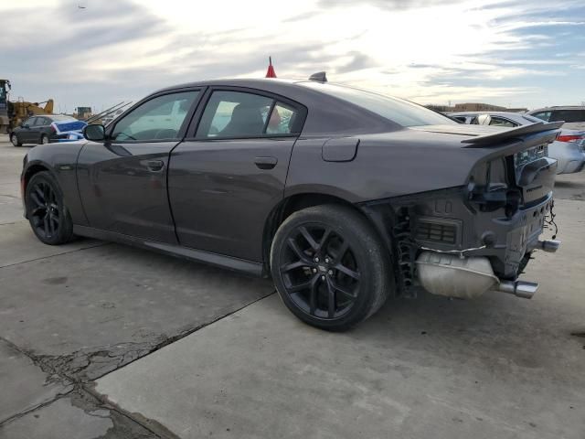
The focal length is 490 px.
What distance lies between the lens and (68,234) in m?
4.59

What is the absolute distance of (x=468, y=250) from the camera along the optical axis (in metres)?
2.47

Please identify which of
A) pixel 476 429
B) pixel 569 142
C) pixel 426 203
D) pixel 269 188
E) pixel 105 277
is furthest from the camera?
pixel 569 142

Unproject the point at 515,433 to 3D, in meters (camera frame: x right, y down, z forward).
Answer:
(0.93, 0.89, 2.03)

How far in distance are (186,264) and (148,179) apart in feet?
2.81

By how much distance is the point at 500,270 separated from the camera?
253cm

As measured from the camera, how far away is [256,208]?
10.2 feet

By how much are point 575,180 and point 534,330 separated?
28.3 ft

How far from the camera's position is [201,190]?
335 centimetres

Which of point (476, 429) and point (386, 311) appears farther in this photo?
point (386, 311)

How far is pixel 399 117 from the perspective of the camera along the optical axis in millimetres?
3119

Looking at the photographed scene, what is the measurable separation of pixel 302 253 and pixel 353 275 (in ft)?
1.20

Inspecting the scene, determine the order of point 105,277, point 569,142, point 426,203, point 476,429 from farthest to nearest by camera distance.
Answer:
point 569,142
point 105,277
point 426,203
point 476,429

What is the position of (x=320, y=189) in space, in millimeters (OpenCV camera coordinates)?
(161, -171, 2807)

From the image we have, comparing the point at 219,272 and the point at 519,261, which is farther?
the point at 219,272

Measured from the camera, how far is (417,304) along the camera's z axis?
3385 mm

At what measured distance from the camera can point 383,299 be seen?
2.78 m

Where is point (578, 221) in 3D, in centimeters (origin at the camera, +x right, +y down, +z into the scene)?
(351, 3, 599)

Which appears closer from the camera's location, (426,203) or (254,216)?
(426,203)

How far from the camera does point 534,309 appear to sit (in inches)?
130

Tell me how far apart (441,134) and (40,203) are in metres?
3.91

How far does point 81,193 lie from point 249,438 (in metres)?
3.01

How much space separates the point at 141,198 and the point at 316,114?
1.59 m
